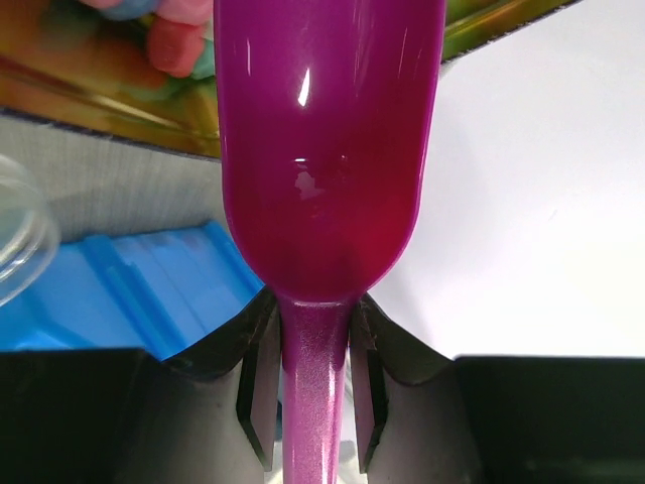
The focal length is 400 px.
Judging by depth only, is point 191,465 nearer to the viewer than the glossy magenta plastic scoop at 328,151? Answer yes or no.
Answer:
Yes
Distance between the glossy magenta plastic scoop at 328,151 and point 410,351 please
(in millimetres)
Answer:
Approx. 51 mm
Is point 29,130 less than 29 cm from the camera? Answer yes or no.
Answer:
Yes
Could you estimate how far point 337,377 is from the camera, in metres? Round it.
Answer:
Approx. 0.13 m
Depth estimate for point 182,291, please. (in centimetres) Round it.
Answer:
Approx. 30 cm
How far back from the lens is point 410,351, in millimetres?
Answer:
Approx. 81 mm
